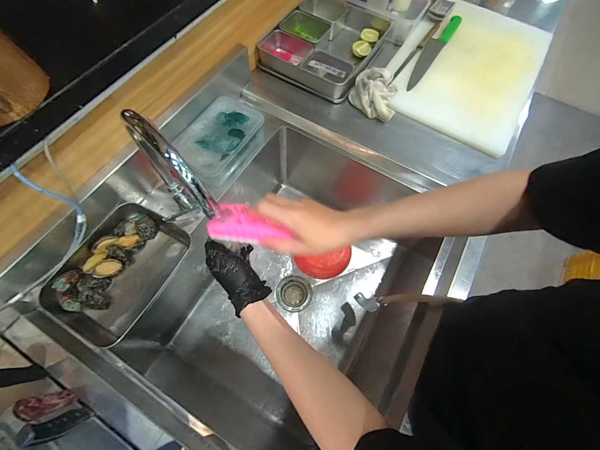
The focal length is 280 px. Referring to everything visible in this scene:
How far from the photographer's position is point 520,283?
140.5 centimetres

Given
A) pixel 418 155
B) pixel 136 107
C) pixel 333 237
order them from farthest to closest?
1. pixel 418 155
2. pixel 136 107
3. pixel 333 237

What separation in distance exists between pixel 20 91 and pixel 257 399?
0.810 meters

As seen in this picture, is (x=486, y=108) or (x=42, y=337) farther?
(x=486, y=108)

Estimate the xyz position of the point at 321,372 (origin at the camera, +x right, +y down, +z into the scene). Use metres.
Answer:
(0.028, 0.191, 0.359)

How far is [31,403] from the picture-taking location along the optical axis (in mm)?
412

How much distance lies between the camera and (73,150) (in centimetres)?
49.7

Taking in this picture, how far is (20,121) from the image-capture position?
37.8 centimetres

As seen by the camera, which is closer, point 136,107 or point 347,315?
point 136,107

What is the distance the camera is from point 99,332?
1.744 feet

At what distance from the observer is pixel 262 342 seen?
36.9cm

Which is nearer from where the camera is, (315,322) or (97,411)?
(97,411)

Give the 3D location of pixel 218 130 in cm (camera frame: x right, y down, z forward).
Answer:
(-19.6, -22.9, 66.9)

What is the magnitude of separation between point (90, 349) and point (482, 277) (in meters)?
1.680

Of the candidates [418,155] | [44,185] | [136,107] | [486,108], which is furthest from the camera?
[486,108]

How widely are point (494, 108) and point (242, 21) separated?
764 millimetres

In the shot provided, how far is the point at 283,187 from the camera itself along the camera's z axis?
40.51 inches

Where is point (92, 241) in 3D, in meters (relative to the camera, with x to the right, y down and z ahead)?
(-0.439, 0.036, 0.587)

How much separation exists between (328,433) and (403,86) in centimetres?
84.3

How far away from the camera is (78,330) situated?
511 mm

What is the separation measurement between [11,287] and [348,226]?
2.079ft

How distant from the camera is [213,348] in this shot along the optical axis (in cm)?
87.4

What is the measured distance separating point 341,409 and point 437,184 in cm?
56.9
